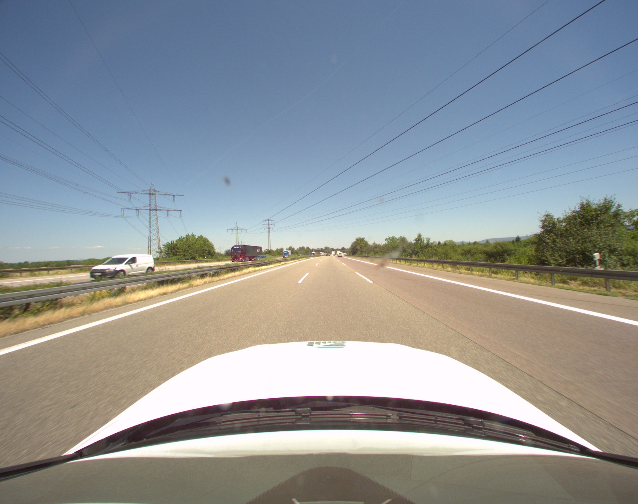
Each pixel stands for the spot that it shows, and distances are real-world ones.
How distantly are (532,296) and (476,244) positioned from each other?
2007cm

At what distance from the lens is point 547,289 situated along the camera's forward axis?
895cm

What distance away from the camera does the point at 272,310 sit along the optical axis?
21.1 ft

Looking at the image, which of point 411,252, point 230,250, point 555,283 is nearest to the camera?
point 555,283

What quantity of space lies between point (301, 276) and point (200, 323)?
1080 cm

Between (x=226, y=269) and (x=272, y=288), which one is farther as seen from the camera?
(x=226, y=269)

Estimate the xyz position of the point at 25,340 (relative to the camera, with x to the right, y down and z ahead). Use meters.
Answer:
(-5.61, 1.66, 4.49)

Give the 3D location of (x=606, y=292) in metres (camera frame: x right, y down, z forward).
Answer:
(9.20, 1.36, 7.75)

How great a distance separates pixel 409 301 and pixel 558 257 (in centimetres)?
1195

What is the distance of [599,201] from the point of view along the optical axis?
43.1 feet

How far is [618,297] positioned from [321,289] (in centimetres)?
950

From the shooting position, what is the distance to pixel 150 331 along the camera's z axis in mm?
4875

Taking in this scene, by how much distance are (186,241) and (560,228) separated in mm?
57822

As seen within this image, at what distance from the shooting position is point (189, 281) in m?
12.7

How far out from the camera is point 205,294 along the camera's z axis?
9413mm

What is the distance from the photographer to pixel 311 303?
24.0ft

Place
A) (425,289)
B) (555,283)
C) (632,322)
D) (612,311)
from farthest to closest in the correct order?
(555,283) > (425,289) > (612,311) > (632,322)

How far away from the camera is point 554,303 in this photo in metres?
6.95

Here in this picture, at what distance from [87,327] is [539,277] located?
19.0m

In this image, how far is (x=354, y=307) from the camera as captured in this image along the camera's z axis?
6.59m

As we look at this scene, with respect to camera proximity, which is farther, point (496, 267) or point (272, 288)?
point (496, 267)

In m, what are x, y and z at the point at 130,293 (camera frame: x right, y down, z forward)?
(-7.41, 1.64, 9.14)

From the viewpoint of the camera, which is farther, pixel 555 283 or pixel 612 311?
pixel 555 283
